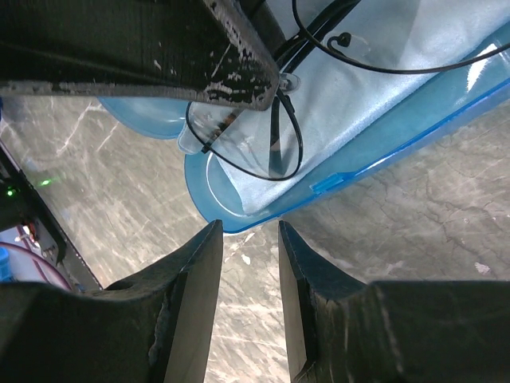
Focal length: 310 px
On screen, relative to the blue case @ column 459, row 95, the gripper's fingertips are lower.
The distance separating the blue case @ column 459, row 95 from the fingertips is 98 millimeters.
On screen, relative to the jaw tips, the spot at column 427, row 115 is higher.
